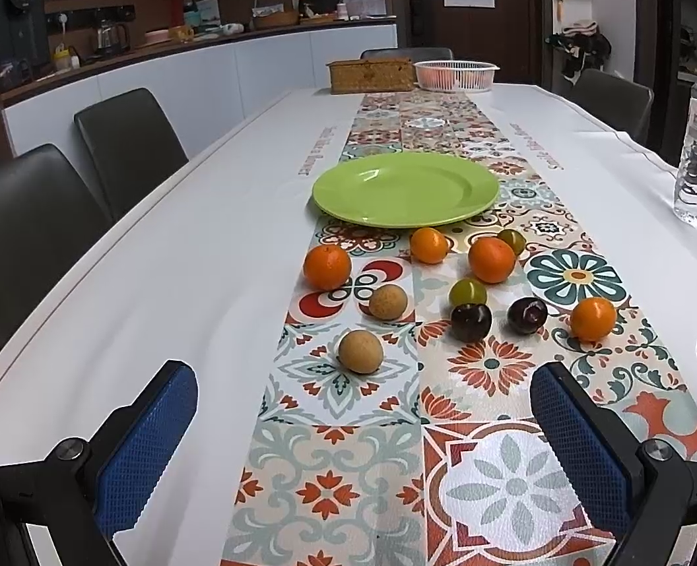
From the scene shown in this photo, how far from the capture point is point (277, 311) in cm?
31.9

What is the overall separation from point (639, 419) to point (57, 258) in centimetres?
93.3

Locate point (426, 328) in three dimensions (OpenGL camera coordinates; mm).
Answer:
(55, -33, -286)

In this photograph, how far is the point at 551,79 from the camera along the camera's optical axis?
2020 millimetres

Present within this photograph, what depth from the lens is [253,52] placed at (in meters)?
1.869

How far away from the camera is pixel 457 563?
0.495ft

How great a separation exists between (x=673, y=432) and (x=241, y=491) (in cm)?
25.4

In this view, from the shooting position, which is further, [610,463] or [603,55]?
[603,55]

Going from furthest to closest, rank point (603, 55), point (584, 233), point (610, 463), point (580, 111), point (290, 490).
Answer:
point (603, 55), point (580, 111), point (584, 233), point (290, 490), point (610, 463)

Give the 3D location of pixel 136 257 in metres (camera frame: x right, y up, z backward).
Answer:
(-0.241, 0.025, -0.415)

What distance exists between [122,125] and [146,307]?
931 millimetres

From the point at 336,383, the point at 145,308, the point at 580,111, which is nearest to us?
the point at 336,383

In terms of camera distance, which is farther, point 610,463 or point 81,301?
point 81,301

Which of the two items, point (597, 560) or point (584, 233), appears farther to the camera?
point (584, 233)

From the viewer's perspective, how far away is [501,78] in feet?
7.271

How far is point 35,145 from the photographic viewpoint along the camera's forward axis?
73.6 cm

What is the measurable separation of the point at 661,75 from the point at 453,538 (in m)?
2.226

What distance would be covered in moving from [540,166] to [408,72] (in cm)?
70.6

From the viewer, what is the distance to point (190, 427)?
230mm

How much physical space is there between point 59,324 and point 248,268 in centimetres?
20.5

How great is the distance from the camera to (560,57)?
1.879m

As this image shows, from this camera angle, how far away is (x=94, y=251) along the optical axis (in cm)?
43.0

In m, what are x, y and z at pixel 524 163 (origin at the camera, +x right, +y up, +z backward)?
(0.257, 0.171, -0.535)
